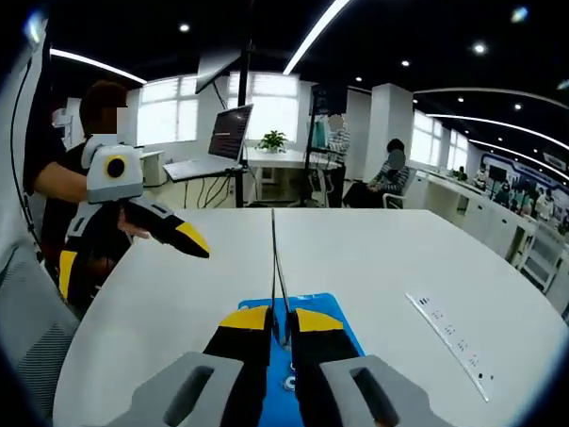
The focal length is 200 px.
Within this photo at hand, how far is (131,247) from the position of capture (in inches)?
14.51

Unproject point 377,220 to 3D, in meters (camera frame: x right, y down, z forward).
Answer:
(0.327, 0.022, 0.646)

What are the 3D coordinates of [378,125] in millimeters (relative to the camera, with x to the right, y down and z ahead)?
(1934, -1825, 3498)

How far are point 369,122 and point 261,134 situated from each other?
101.00 inches

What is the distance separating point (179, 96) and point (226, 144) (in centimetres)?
412.3

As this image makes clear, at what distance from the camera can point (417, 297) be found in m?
0.289

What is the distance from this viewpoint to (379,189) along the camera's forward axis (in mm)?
1845

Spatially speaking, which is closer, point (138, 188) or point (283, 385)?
point (283, 385)

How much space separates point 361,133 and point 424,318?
183.79 inches

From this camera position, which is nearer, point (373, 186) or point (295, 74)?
point (373, 186)

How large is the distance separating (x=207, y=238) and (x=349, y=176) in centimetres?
446.0

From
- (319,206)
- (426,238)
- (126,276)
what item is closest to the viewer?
(126,276)

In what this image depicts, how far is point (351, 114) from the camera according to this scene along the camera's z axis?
156.47 inches

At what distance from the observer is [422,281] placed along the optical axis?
331mm

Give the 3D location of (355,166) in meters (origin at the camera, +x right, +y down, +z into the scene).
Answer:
(1.674, -1.118, 4.385)

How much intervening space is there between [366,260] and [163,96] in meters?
5.018

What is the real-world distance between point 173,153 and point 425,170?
604.7 centimetres

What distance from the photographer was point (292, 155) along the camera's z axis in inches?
107.73

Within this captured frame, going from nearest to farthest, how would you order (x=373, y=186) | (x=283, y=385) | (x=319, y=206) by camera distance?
(x=283, y=385) < (x=373, y=186) < (x=319, y=206)

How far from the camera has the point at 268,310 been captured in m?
0.103

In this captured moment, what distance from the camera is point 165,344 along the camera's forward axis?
182 millimetres

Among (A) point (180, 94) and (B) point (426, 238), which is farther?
(A) point (180, 94)

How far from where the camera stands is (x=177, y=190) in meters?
3.144
